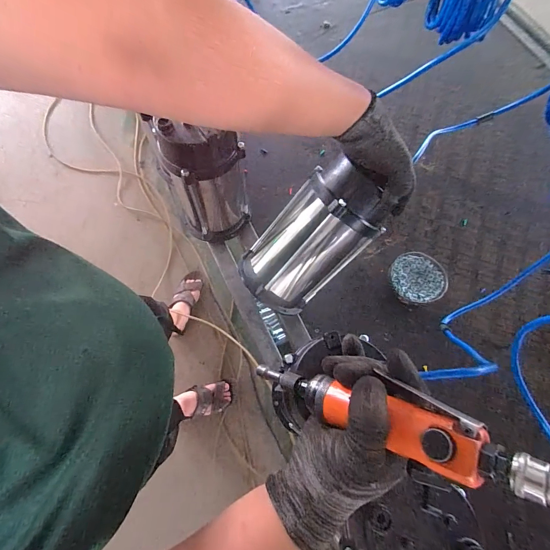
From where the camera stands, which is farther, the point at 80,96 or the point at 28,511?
the point at 80,96

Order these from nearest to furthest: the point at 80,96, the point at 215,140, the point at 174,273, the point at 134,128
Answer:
1. the point at 80,96
2. the point at 215,140
3. the point at 174,273
4. the point at 134,128

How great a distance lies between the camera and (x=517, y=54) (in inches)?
34.04

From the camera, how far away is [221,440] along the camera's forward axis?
124.2cm

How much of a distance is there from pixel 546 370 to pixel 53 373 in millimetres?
775

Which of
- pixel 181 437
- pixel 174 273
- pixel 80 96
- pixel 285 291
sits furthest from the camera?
pixel 174 273

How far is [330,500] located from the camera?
0.25 metres

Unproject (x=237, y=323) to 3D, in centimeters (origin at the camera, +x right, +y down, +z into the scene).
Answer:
(-16.4, 21.0, 140.9)

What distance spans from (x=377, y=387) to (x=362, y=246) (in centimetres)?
31.2

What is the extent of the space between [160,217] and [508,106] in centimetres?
138.3

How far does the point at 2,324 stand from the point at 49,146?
185.0 cm

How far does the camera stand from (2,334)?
208mm

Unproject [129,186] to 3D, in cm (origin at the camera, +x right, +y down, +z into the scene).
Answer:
(-72.5, -43.9, 160.7)

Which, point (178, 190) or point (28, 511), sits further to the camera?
point (178, 190)

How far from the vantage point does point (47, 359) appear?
23.0cm

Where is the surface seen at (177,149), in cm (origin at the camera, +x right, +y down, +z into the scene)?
(-13.8, -17.7, 45.7)

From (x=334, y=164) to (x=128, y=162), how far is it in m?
1.51

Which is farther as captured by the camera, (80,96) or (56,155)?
(56,155)

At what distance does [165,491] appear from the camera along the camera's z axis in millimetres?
1100

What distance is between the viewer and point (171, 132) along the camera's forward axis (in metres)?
0.44

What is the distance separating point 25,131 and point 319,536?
2.09 meters

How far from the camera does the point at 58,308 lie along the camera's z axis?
0.25m

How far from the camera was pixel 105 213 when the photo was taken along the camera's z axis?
1.55 meters
